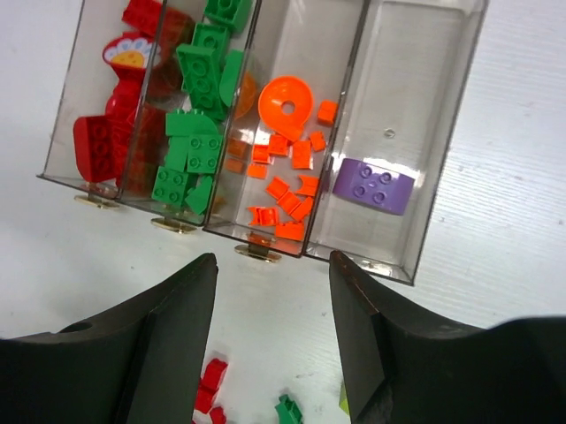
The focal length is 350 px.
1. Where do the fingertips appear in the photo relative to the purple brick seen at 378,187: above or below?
Below.
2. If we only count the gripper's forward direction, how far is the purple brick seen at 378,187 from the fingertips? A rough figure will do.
11 cm.
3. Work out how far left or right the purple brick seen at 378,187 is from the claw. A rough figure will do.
8 cm right.
